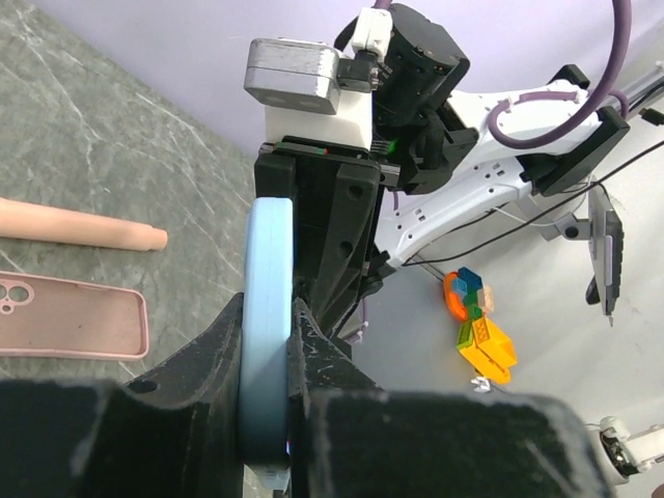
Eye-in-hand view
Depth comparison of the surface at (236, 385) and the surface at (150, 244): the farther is the surface at (150, 244).
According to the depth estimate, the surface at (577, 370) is 174.6 centimeters from the camera.
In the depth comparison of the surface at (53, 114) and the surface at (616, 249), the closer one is the surface at (53, 114).
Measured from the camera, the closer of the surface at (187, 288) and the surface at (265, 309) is the surface at (265, 309).
